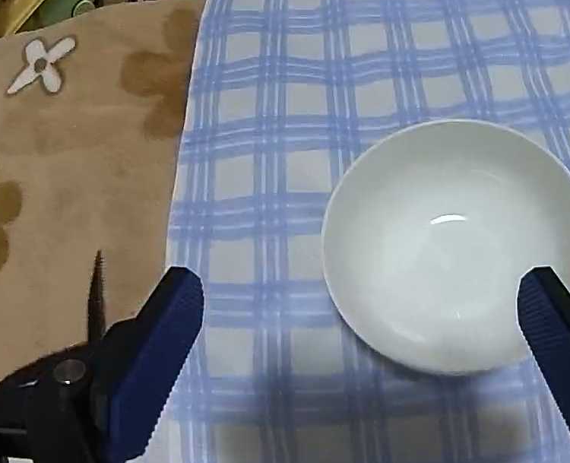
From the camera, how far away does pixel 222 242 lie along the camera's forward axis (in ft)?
0.97

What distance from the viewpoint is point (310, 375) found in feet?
0.84

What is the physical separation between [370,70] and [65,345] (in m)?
0.30

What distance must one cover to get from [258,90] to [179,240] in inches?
4.84

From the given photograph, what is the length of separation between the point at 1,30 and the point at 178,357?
70.8cm

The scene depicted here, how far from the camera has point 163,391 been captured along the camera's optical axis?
94 millimetres

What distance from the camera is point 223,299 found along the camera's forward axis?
283 mm

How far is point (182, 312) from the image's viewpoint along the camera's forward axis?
107mm

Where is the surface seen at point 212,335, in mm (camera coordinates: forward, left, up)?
(275, 44, -63)

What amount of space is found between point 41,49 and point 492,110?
1.427 ft

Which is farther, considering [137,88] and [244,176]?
[137,88]

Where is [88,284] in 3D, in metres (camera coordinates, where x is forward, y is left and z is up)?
(0.313, 0.140, -0.042)

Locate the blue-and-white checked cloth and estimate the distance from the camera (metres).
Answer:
(520, 49), 0.304 metres

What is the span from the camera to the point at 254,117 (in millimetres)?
324

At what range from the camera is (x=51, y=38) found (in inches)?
16.62

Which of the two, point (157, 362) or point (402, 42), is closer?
point (157, 362)

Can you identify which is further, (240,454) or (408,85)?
(408,85)

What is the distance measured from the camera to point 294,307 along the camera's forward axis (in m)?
0.27

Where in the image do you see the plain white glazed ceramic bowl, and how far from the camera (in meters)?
[456, 242], 0.269 meters
